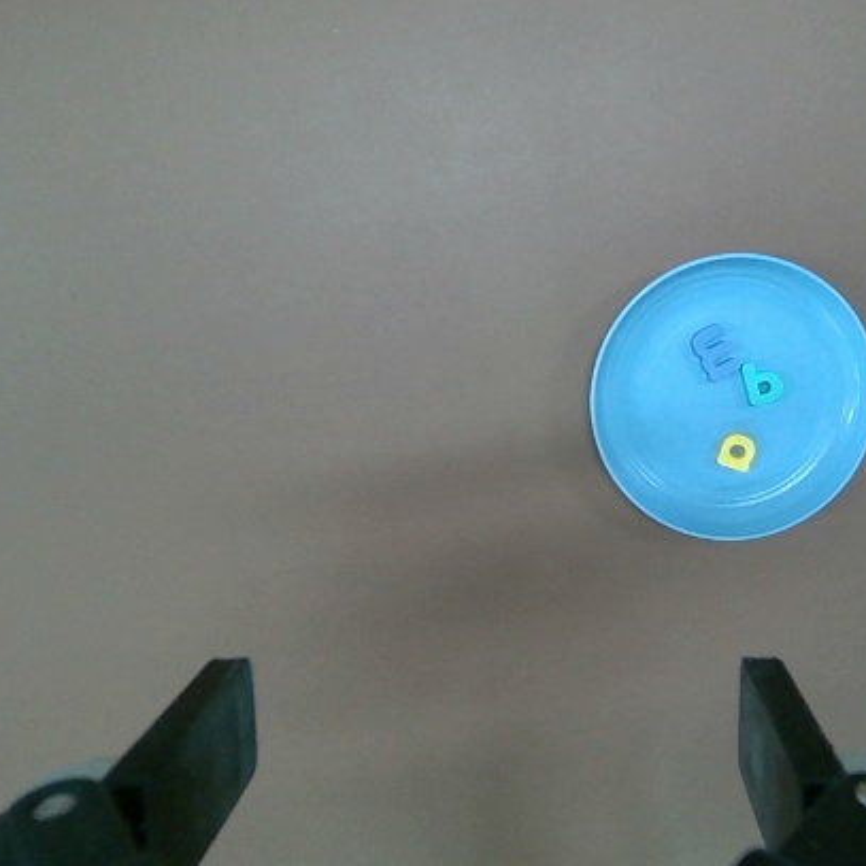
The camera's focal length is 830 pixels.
so is the blue plate located at (737, 381) left of the tool tip or what no
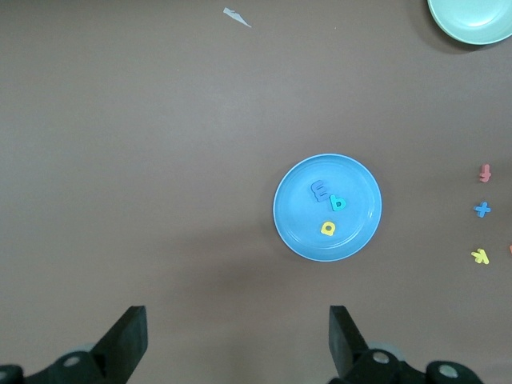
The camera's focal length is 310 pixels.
so is the blue plate located at (328, 200) left of the tool tip or what no
